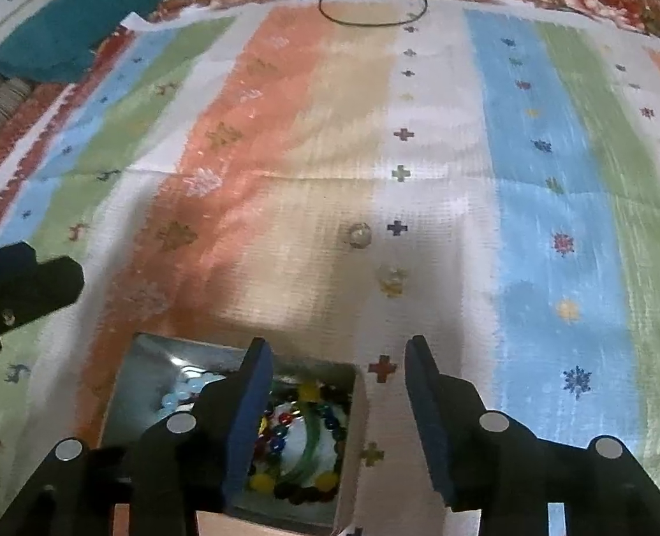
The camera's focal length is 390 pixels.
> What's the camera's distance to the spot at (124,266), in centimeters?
It's 31.2 centimeters away.
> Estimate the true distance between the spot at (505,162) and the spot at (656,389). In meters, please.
It comes to 0.233 meters.
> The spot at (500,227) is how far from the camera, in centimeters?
28.6 centimeters from the camera.
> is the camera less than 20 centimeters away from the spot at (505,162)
No.
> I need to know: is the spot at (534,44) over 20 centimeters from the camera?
Yes.
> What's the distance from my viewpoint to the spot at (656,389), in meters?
Its depth is about 0.200 meters.
